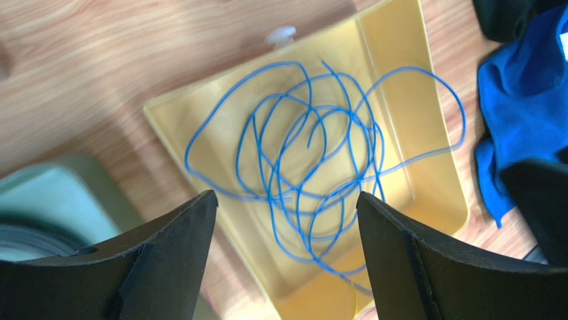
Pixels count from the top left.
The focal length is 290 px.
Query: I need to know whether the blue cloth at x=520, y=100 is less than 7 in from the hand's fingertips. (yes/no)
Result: no
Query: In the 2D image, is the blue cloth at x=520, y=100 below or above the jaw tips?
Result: above
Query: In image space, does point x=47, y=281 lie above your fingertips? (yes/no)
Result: no
